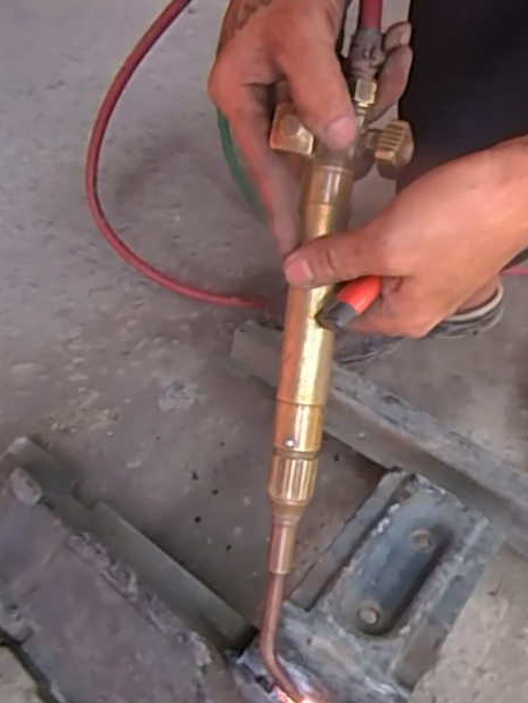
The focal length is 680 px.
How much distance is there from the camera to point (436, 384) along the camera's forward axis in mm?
682

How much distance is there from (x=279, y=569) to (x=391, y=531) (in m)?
0.134

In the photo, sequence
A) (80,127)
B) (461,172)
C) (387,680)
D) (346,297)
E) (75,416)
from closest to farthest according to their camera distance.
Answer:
(461,172)
(346,297)
(387,680)
(75,416)
(80,127)

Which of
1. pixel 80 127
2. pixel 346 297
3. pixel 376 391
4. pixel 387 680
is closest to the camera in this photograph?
pixel 346 297

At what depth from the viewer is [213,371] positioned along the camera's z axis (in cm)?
70.1

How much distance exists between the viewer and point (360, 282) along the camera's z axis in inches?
13.03

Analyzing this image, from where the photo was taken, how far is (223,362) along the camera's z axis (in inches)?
27.91

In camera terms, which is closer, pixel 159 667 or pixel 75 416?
pixel 159 667

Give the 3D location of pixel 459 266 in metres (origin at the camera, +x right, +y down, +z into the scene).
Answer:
(0.086, -0.037, 0.296)

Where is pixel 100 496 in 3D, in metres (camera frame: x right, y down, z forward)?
(-0.145, 0.129, 0.607)

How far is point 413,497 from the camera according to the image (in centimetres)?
48.6

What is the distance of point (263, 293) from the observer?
0.768 meters

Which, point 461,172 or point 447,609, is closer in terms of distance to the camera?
point 461,172

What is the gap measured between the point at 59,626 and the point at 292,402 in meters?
0.240

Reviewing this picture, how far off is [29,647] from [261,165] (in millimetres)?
393

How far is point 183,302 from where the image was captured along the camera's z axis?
0.755 metres

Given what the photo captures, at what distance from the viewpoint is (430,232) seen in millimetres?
287

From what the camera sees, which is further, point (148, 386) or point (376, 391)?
point (148, 386)

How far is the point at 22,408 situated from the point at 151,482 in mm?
156

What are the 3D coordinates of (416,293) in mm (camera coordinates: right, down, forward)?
(70, -27, 309)

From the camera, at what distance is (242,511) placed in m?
0.593

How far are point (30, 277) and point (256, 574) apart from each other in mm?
446
